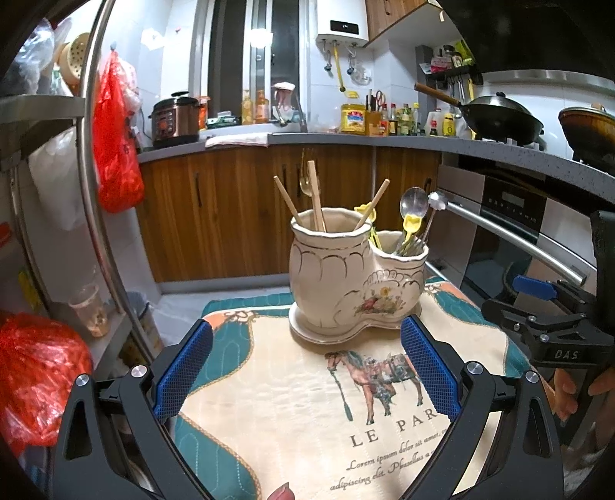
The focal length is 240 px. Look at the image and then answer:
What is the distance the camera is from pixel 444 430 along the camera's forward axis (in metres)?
0.156

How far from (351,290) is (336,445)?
0.156m

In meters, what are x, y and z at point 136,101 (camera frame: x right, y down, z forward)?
(-0.675, -0.601, 0.599)

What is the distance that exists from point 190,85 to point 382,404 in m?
1.764

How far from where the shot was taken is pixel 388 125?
46.29 inches

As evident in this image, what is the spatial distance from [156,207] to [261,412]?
3.598 ft

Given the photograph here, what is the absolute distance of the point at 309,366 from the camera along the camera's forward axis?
0.252 metres

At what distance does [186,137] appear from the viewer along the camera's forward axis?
3.179 ft

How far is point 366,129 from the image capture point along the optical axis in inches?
52.15

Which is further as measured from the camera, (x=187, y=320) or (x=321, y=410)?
(x=187, y=320)

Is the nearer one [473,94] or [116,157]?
[116,157]

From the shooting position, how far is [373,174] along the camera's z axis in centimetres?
108.8

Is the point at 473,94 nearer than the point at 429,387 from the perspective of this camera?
No

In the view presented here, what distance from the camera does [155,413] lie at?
51mm

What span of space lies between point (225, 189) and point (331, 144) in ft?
1.703

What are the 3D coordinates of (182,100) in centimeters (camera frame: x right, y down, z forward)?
(-62.4, -76.6, 87.8)

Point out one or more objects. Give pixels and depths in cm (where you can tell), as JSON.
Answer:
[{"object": "cream ceramic two-pot utensil holder", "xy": [348, 285], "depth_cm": 23.1}, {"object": "metal shelf rack post", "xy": [92, 192]}, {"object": "metal spoon", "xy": [413, 202], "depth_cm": 29.6}, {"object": "horse-print mat", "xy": [308, 408], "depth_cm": 20.2}]

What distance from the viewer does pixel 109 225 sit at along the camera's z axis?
0.714 meters
